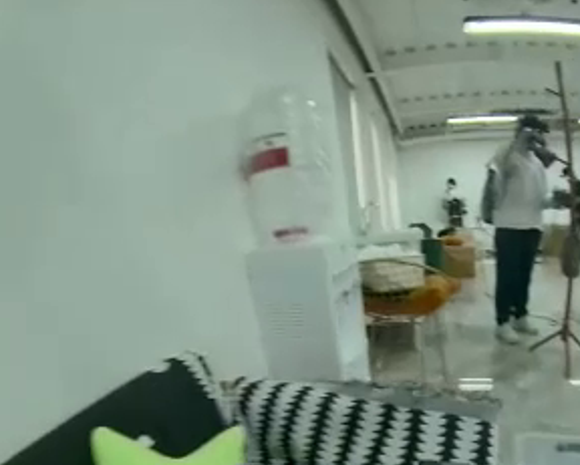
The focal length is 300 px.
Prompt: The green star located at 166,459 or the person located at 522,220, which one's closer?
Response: the green star

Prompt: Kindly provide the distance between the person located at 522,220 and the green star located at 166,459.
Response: approximately 7.3 feet

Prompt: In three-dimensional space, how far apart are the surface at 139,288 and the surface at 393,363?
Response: approximately 5.2 feet

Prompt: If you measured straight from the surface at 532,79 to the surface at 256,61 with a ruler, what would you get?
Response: approximately 15.8 feet

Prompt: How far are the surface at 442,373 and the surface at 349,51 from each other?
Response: approximately 11.1 feet

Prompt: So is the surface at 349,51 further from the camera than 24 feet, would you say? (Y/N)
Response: N

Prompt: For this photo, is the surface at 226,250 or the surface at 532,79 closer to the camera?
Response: the surface at 226,250

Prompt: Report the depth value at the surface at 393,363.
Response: approximately 5.5 feet

